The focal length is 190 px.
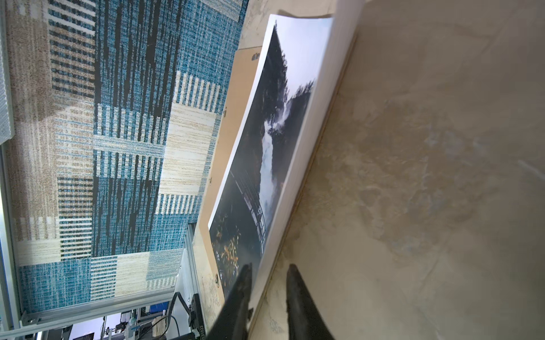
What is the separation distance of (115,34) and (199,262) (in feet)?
1.648

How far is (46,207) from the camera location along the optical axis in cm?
44.9

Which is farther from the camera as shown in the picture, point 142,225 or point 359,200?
point 142,225

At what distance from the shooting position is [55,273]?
0.524 m

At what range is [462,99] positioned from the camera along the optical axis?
102mm

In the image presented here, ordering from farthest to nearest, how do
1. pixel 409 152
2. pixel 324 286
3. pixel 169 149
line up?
1. pixel 169 149
2. pixel 324 286
3. pixel 409 152

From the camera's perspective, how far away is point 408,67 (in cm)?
12.5

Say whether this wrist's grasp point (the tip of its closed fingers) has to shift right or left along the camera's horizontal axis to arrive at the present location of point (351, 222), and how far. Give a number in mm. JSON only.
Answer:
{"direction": "right", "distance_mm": 65}

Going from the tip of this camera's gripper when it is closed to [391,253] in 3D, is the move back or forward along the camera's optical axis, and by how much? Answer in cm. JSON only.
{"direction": "forward", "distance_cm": 3.0}

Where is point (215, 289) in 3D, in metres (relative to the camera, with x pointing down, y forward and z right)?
(0.227, 0.379, -0.106)

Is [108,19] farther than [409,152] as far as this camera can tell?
Yes

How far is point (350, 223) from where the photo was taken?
15.0 cm

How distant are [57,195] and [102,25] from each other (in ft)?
1.231

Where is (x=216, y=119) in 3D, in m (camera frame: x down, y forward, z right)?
(-0.126, 0.535, -0.148)

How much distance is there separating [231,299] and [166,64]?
19.57 inches

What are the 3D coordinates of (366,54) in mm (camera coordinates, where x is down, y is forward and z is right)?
(-84, 151, 77)

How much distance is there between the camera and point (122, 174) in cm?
49.4

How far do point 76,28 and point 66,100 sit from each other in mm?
131

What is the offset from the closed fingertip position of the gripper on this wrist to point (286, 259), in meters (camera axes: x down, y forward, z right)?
(0.044, 0.115, 0.019)

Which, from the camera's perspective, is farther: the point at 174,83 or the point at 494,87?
the point at 174,83

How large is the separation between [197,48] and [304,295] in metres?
0.514

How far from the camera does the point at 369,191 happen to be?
140 millimetres

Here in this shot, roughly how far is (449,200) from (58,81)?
1.950 ft

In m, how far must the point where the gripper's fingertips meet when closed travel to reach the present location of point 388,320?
0.092

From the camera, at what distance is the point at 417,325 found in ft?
0.359

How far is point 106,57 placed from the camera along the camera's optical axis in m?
0.382

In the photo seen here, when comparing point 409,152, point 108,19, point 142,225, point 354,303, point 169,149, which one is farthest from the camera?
point 142,225
